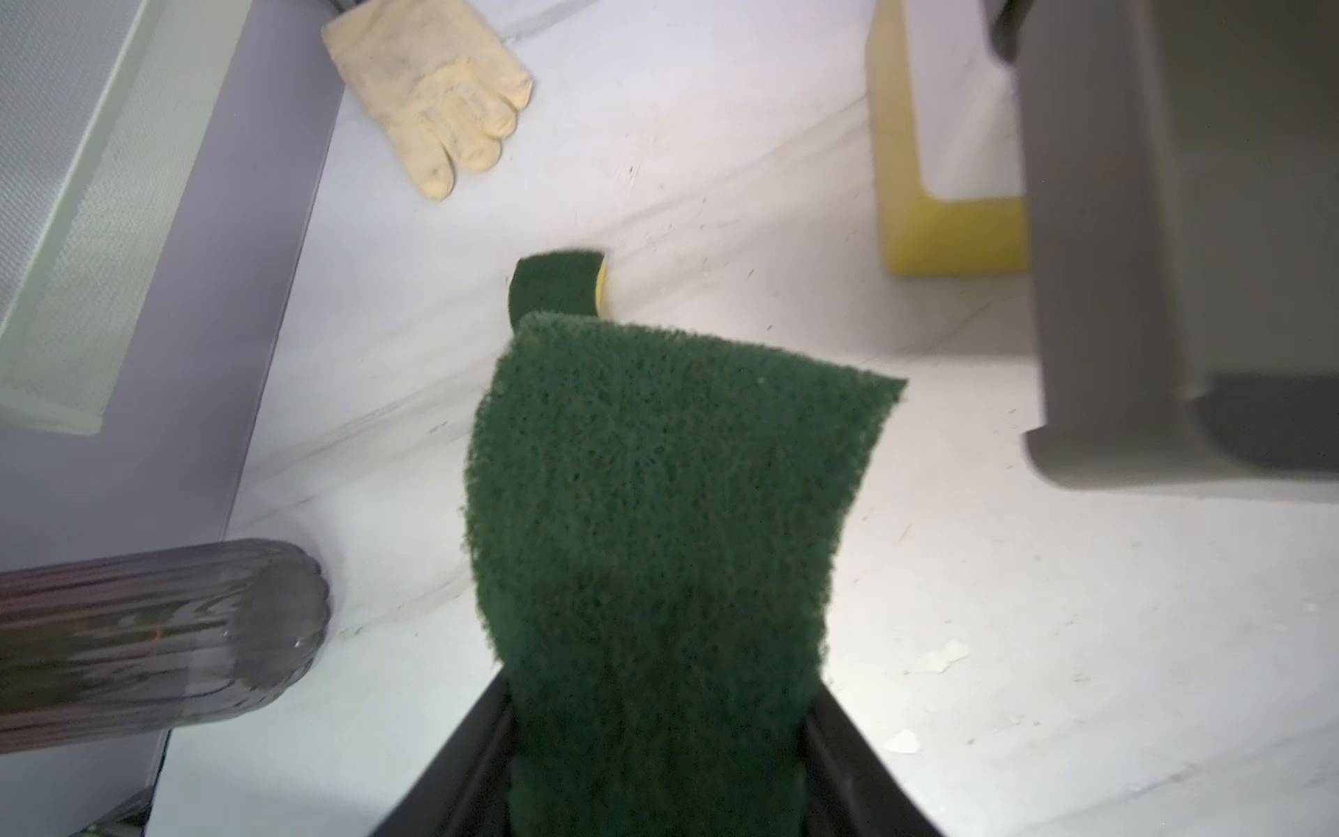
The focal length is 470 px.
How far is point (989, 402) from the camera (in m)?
0.291
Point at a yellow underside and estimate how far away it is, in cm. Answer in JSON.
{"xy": [936, 236], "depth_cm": 27.6}
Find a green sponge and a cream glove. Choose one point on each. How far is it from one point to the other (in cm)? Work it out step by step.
Green sponge: pixel (667, 466), depth: about 8.2 cm
Cream glove: pixel (429, 71), depth: about 43.1 cm
Difference in the image plane: about 36.7 cm
Depth difference = 43.1 - 8.2 = 34.9 cm
Distance = sqrt(difference in the image plane^2 + depth difference^2) = sqrt(36.7^2 + 34.9^2) = 50.6 cm
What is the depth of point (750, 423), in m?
0.081
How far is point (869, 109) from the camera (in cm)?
35.6
